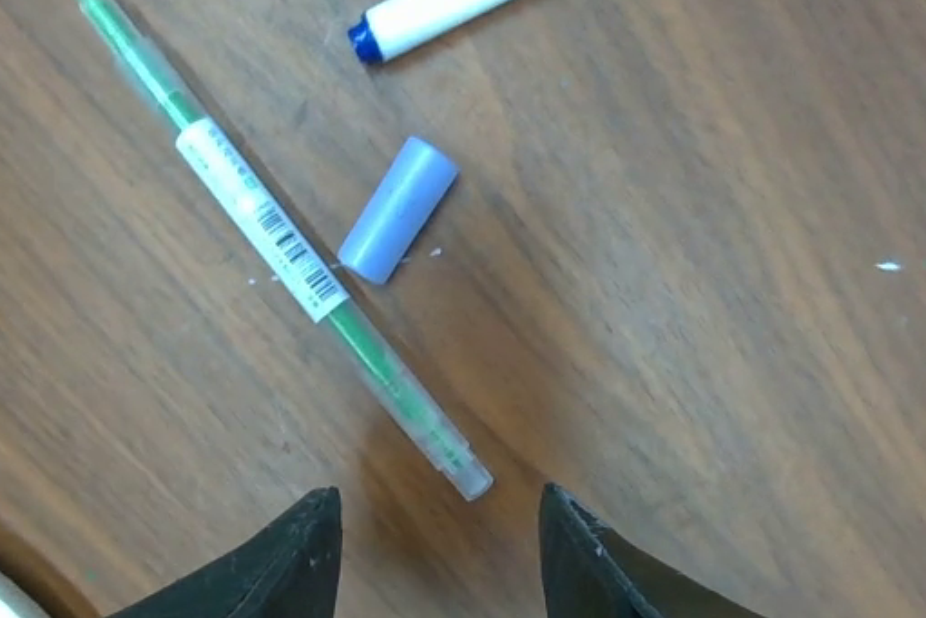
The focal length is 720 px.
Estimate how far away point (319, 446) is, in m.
0.171
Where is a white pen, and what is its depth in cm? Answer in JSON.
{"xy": [457, 6], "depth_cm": 14.3}
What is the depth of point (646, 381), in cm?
16.4
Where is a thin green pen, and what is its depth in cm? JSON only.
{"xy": [274, 241], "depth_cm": 15.3}
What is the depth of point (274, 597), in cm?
9.2
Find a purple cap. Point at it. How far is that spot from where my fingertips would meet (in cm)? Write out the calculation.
Where the fingertips would meet: at (437, 501), depth: about 14.9 cm
Purple cap: at (395, 207), depth: about 15.0 cm
Forward = object depth - fingertip depth = 15.0 - 14.9 = 0.1 cm
Right of the fingertips: about -0.9 cm
Down from the fingertips: about -6.2 cm
Total distance = sqrt(forward^2 + right^2 + down^2) = sqrt(0.1^2 + (-0.9)^2 + (-6.2)^2) = 6.3 cm
